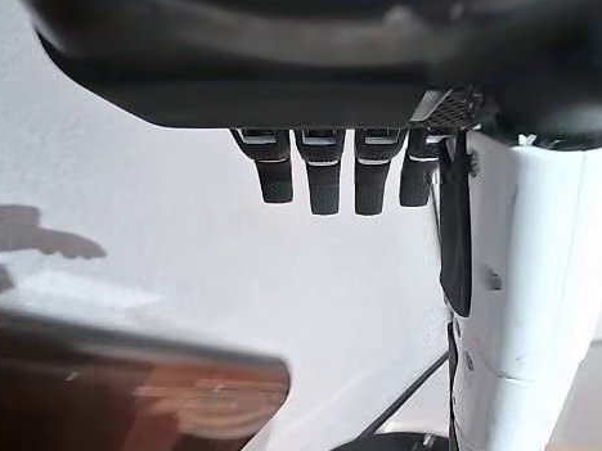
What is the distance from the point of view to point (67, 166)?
576 mm

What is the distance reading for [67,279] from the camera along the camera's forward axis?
568 mm

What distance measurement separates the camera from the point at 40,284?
0.546m

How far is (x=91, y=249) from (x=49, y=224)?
2.33 inches

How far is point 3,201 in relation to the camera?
0.522 m

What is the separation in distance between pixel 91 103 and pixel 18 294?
263 millimetres

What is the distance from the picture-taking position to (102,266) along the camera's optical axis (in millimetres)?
601

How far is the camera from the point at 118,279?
0.617 m

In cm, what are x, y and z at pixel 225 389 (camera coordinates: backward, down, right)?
(-34.1, 13.3, -6.0)

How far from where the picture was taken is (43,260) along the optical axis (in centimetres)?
55.0

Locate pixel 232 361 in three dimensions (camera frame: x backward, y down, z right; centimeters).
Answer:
(-33.9, 11.0, -5.4)

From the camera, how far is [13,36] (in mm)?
527

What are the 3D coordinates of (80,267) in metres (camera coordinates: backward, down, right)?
(-0.581, 0.057, -0.285)

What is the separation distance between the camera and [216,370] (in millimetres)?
327
